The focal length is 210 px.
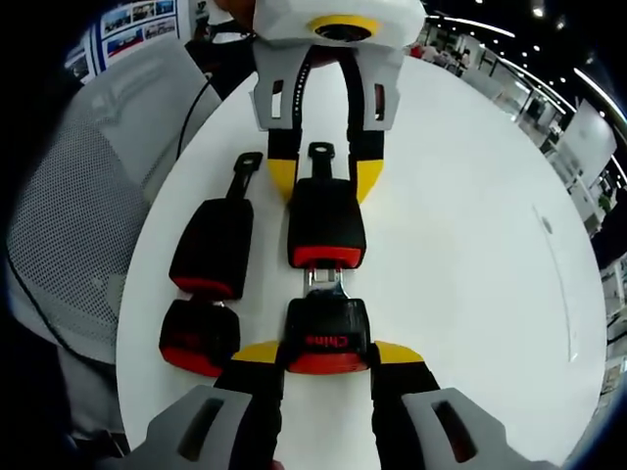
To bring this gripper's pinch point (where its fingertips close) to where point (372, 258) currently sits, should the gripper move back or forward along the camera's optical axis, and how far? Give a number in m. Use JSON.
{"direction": "forward", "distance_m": 0.039}

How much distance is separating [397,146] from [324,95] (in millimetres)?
190

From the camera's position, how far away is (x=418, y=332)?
0.136 metres

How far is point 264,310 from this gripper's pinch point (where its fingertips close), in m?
0.048

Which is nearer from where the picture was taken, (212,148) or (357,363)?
(357,363)

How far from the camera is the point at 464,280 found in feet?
0.518

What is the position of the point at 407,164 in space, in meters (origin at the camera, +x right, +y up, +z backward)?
(0.107, 0.095, -0.228)

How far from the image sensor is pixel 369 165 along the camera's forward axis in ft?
0.497

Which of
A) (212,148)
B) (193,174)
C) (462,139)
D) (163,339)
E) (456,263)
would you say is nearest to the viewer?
(163,339)

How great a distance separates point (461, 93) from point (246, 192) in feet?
3.050

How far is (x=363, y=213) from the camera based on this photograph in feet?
0.607

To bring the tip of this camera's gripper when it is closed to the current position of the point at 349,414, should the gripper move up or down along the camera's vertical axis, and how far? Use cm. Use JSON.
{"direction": "down", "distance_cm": 5.7}

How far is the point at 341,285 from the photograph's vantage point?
5.58 inches

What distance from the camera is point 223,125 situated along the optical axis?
257 mm

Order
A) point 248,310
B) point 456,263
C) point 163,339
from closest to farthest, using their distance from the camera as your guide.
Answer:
point 163,339 → point 248,310 → point 456,263

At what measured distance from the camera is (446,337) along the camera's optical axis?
5.24 inches

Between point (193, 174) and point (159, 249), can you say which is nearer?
point (159, 249)

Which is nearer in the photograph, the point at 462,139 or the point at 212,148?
the point at 212,148

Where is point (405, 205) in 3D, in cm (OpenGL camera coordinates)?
(8.6, 3.7, -19.5)

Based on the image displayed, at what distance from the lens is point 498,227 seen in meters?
0.194

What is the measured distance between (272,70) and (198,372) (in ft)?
0.656

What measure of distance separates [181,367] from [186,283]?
0.195 ft

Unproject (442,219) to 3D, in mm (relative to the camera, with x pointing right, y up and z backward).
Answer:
(128, 23, -189)

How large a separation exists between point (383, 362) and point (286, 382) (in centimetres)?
7.4

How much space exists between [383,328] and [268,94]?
0.600ft

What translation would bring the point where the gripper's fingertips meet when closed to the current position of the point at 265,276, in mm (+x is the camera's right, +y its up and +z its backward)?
(-46, 36, -26)

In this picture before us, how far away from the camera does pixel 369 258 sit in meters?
0.164
